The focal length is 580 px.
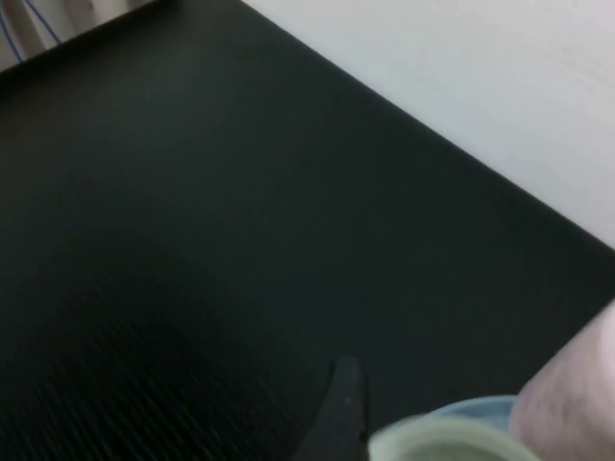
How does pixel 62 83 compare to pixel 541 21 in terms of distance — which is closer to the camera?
pixel 541 21

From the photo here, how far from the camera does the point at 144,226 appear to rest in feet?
1.29

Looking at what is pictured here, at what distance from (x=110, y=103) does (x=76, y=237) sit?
0.14 meters

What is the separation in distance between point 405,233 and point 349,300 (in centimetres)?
6.4

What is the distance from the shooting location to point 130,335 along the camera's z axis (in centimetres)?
34.4

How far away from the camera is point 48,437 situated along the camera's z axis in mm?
311

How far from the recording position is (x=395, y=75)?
0.46m

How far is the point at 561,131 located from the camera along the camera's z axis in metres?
0.37

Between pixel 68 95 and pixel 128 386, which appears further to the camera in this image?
pixel 68 95

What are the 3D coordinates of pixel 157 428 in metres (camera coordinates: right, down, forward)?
(-0.076, 0.102, 0.311)

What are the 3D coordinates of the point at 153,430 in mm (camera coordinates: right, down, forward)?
(-78, 103, 310)

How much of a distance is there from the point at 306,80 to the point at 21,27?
463mm

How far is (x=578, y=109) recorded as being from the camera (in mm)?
352

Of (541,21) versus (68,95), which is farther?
(68,95)

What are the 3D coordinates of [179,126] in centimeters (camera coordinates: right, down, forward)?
(-9.3, -8.6, 45.2)

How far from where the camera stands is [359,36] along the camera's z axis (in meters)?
0.46

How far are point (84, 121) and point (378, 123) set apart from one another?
23.0 cm

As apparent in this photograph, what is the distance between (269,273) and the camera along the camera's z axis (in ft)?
1.20

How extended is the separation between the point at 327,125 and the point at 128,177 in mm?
153

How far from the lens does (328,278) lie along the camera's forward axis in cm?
36.4

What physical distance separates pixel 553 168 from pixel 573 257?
6.3 centimetres
